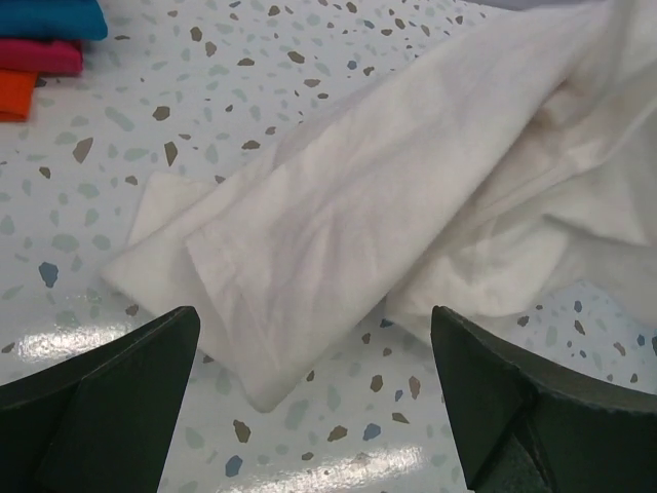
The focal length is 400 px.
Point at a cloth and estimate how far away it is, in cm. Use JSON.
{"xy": [53, 57], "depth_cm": 34.0}
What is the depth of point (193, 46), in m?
0.429
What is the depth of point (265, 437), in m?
0.327
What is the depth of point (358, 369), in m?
0.370
